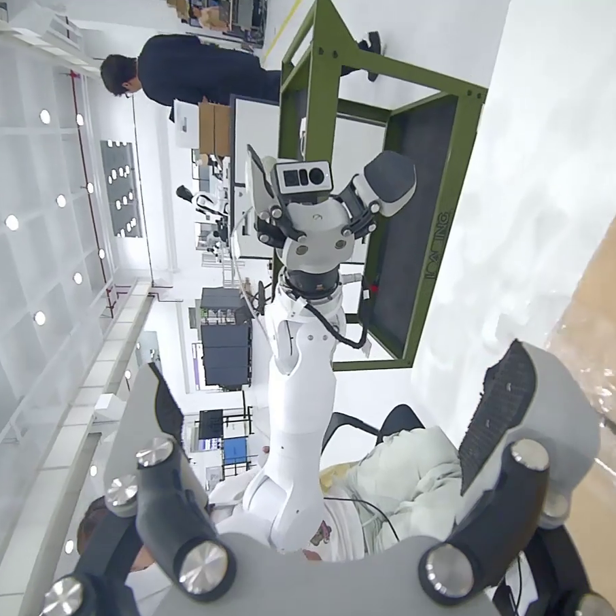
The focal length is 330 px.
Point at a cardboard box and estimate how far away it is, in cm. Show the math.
Pixel: (216, 138)
Endpoints: (215, 104), (215, 154)
Span in pixels = 154 - 104 = 50 px
Physical span ≈ 19.9 cm
Distance = focal length · physical span / span in pixels = 330 · 19.9 / 50 = 131.3 cm
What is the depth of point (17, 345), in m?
4.515
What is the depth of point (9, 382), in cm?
438.4
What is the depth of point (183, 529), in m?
0.064
